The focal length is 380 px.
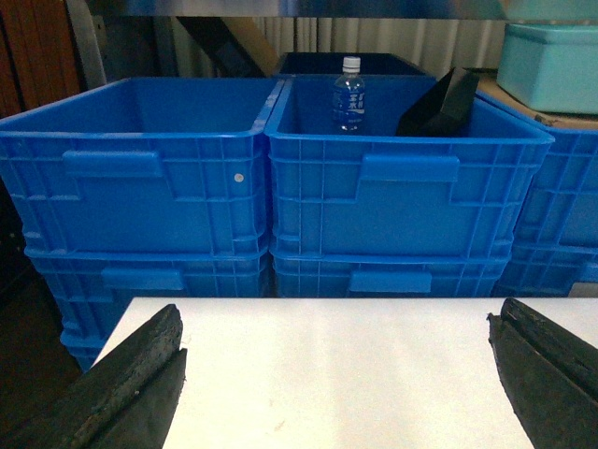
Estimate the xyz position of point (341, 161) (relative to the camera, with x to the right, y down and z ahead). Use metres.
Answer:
(0.038, -0.078, 0.411)

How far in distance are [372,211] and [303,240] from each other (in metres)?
0.092

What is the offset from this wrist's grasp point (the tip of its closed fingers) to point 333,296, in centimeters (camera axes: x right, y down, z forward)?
(2.7, 6.5, 41.6)

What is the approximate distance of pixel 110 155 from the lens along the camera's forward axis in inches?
15.58

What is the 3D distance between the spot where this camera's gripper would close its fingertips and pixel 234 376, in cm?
32.3

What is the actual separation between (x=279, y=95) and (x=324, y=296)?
0.320 metres

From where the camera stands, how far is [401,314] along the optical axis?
1.524 ft

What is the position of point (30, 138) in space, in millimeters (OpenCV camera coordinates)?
(-293, -100, 399)

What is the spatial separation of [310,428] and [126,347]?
29.9 centimetres

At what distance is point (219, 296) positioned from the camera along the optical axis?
1.658ft

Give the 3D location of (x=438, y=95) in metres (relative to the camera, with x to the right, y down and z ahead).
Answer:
(0.223, -0.232, 0.636)

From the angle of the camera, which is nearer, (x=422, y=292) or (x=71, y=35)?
(x=422, y=292)

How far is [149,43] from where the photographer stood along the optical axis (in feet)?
3.238

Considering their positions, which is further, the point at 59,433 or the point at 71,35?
the point at 71,35

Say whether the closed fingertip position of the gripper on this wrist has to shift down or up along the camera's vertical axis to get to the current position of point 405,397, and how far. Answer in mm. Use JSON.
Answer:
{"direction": "down", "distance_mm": 138}

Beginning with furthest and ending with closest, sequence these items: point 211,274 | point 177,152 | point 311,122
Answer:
1. point 311,122
2. point 211,274
3. point 177,152

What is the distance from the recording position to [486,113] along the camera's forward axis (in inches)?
21.54

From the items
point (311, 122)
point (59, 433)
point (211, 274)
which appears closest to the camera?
point (59, 433)

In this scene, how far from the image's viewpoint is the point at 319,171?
1.378 feet

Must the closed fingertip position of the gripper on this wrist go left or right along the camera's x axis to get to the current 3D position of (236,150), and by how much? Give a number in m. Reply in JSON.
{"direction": "left", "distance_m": 0.083}

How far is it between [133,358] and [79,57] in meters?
0.833

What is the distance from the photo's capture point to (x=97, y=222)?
453 mm

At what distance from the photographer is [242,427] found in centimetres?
33.8

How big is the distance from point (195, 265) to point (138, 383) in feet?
1.377

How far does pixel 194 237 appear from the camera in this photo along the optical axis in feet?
1.512

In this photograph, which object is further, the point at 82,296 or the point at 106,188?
the point at 82,296

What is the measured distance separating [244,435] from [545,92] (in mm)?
554
